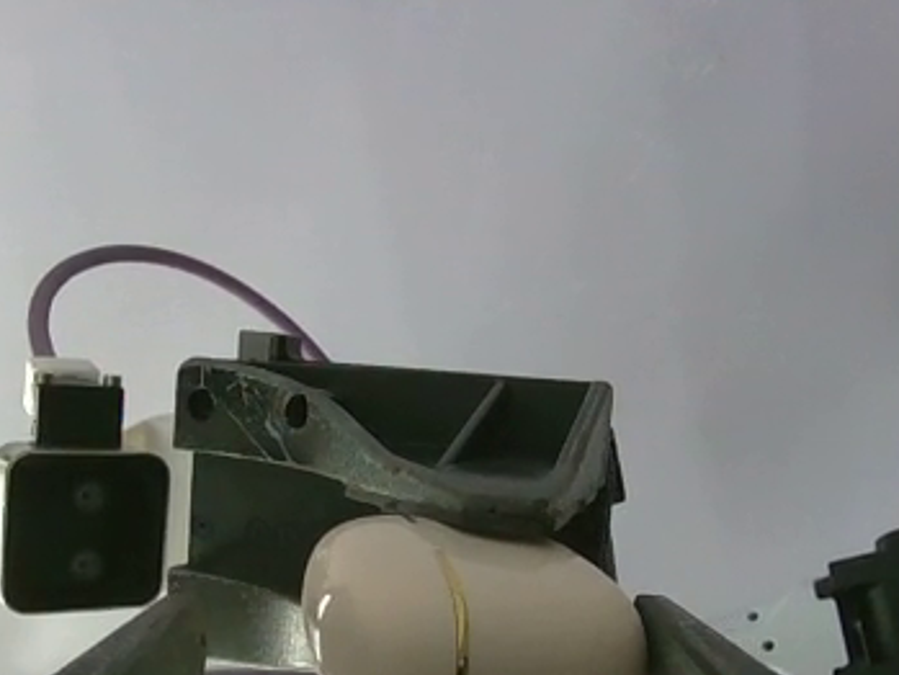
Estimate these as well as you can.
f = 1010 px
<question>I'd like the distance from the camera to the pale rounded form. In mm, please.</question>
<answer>124</answer>
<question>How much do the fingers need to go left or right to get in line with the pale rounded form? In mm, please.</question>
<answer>5 right</answer>
